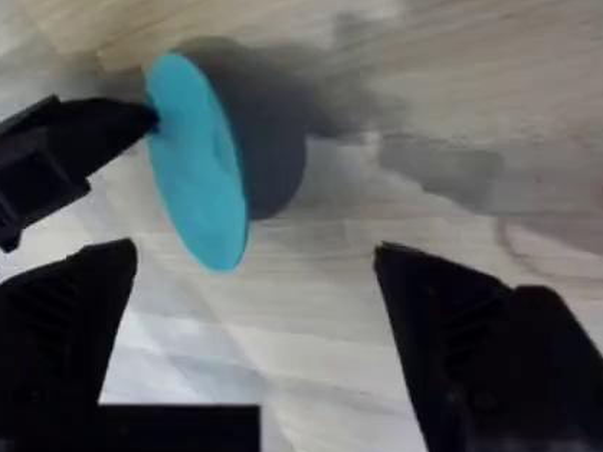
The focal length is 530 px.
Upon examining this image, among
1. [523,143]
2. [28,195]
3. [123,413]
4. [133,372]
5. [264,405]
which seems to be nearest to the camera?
[123,413]

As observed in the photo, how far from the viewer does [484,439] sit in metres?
0.109

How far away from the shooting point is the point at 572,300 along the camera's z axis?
244 mm

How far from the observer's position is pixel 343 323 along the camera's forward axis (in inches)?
12.81

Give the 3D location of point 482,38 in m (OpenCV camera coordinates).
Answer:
(0.065, -0.068, 0.196)

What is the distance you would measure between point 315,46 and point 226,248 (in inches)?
4.04

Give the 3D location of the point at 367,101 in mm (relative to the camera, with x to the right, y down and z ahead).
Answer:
(28, -54, 231)

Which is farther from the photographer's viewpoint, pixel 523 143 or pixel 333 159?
pixel 333 159

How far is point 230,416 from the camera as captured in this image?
10.4 centimetres

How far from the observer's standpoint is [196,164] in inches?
10.63

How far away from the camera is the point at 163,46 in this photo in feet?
0.860

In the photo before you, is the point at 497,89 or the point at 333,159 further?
the point at 333,159

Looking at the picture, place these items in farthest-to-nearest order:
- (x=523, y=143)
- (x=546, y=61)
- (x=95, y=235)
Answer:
(x=95, y=235) > (x=523, y=143) > (x=546, y=61)

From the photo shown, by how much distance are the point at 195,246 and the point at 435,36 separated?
0.543ft

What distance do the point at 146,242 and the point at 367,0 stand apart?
9.45 inches

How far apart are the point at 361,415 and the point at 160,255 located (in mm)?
182

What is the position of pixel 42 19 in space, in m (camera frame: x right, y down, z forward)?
(-0.150, -0.120, 0.290)

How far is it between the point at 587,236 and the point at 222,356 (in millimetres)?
284

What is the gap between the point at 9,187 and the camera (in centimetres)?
23.6

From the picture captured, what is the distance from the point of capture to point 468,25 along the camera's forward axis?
0.640ft

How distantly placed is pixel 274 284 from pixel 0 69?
9.18 inches

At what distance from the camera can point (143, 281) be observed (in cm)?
40.9

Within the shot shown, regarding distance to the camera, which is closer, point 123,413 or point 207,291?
point 123,413
